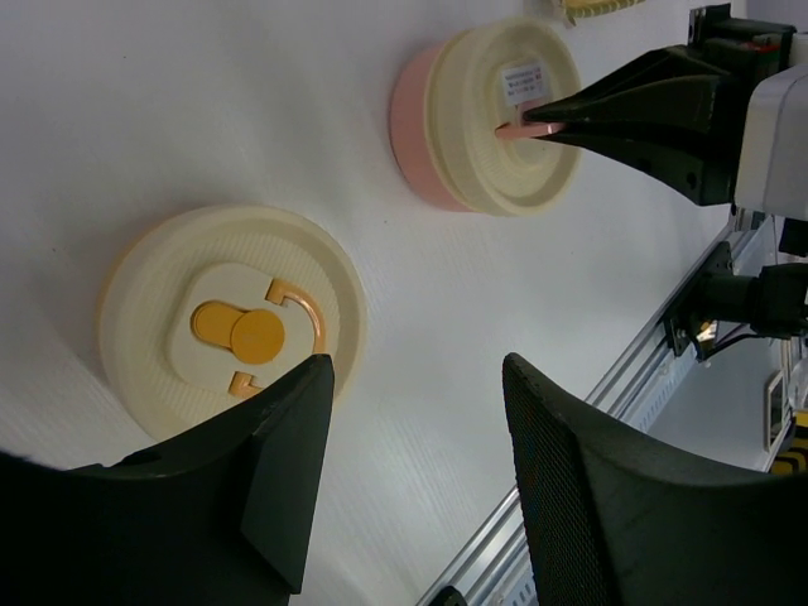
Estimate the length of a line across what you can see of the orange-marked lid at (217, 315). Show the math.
Physical size ≈ 11.5 cm
Opposite edges: (97, 344), (360, 283)
Size in the image = √((360 − 97)² + (344 − 283)²) = 270 px
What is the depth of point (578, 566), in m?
0.078
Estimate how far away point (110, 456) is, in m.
0.240
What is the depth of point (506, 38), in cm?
27.1
